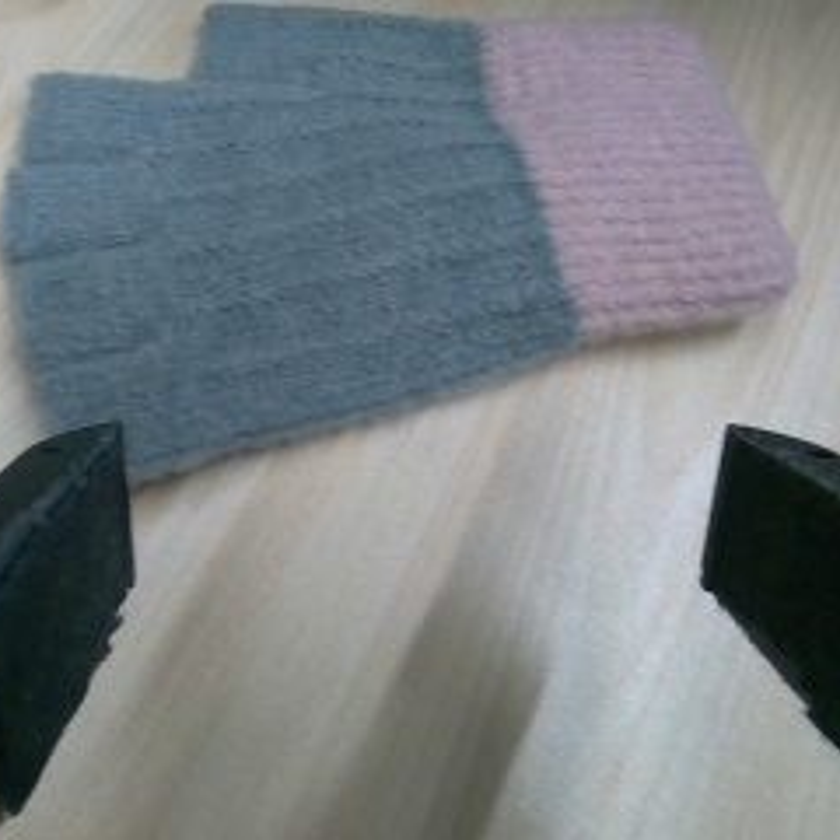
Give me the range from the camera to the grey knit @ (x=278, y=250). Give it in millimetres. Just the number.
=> 145
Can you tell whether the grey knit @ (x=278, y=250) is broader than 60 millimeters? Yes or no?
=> yes
